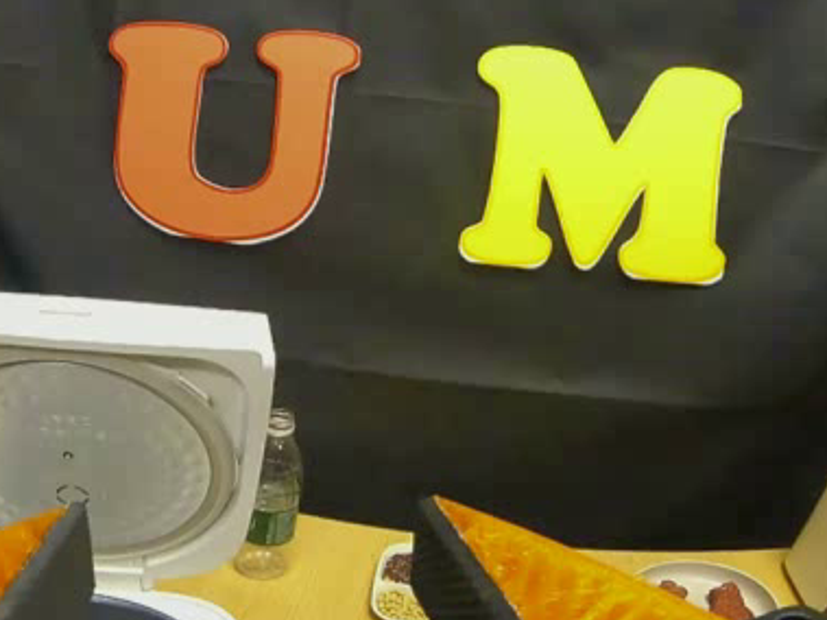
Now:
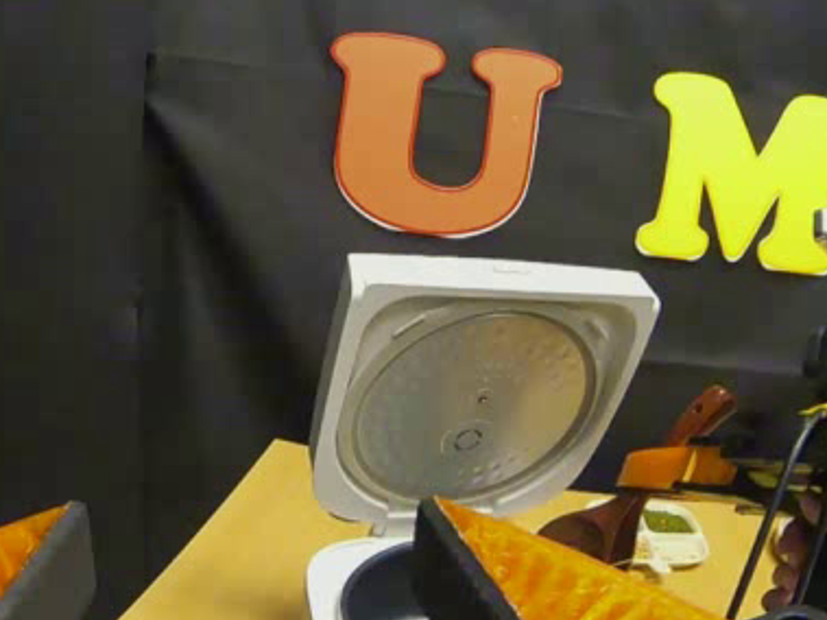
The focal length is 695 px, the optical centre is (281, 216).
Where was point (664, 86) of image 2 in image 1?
[491, 62]
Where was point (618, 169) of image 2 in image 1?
[435, 162]
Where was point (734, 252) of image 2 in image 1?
[587, 258]
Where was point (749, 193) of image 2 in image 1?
[604, 186]
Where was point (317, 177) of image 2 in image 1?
[98, 181]
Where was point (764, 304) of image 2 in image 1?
[631, 319]
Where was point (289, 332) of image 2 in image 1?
hidden
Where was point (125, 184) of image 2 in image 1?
out of view
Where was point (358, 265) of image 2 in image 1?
out of view
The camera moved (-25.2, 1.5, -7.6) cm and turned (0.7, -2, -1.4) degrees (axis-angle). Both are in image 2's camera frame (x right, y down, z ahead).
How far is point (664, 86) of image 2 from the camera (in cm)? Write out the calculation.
In image 1: (491, 62)
Lens distortion: too large to triangulate
Depth by eye ≈ 83.8 cm
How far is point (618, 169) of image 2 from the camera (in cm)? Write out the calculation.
In image 1: (435, 162)
Lens distortion: too large to triangulate
Depth by eye ≈ 86.8 cm
